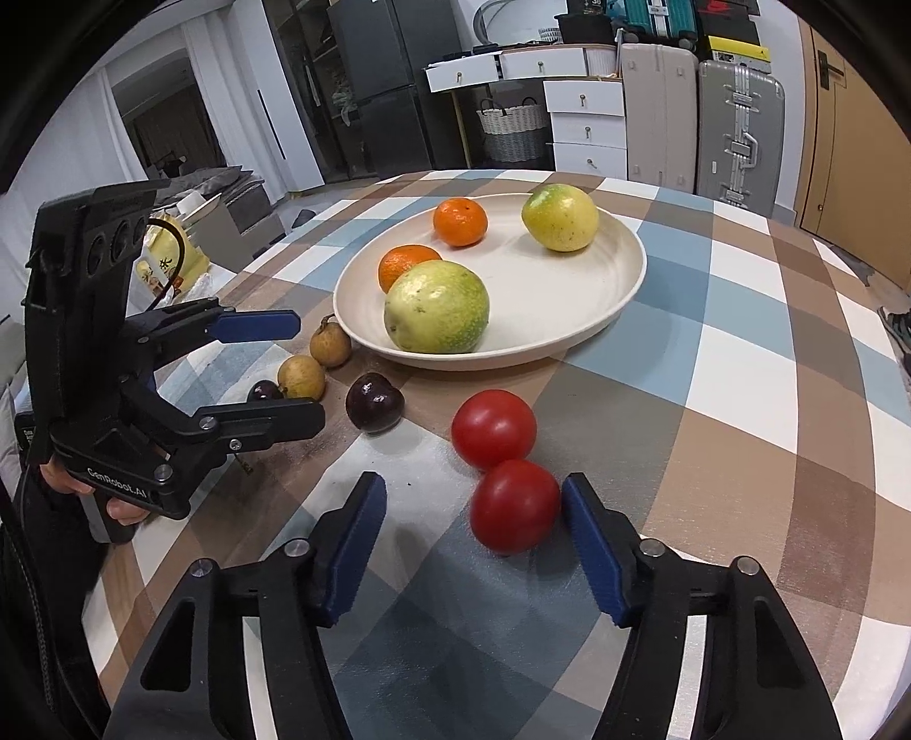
Any idea how wide the green fruit near (438, 307) is?
[a] 0.01 metres
[b] 0.11 metres
[c] 0.03 metres
[d] 0.05 metres
Answer: d
Work out whether the yellow fruit near (302, 376) or the red tomato near (513, 512) is the more distant one.
[a] the yellow fruit
[b] the red tomato
Answer: a
Looking at this photo, is the plate near (552, 301) or the green fruit near (438, 307) farther from where the picture was taken?
[a] the green fruit
[b] the plate
Answer: b
